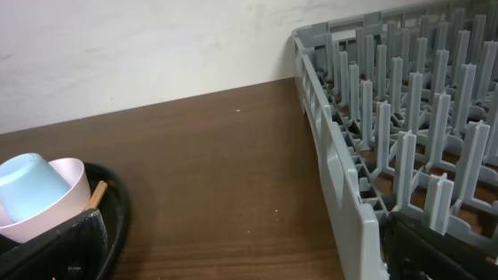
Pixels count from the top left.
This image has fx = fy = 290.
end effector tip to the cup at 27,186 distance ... 34 centimetres.
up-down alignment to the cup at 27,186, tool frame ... 13 centimetres down.
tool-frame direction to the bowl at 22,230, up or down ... Down.
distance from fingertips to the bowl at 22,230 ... 34 centimetres.
